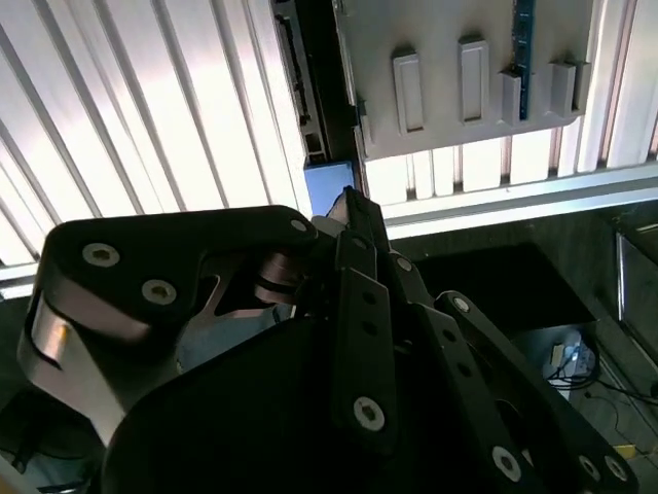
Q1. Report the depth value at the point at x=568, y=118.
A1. 30.7 centimeters

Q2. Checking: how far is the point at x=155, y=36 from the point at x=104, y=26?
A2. 3.6 centimeters

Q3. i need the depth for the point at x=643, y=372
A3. 143.9 centimeters

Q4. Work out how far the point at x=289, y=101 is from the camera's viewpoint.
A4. 31.1 centimeters

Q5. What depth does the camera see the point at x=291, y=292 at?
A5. 11.2 centimeters

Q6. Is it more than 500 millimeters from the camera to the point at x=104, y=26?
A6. no

